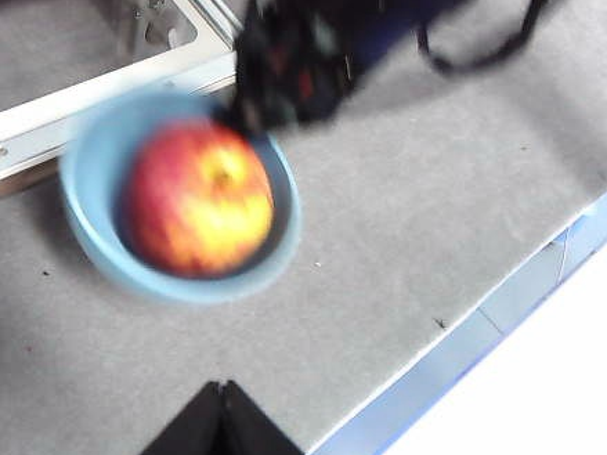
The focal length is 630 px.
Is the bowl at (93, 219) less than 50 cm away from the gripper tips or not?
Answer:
Yes
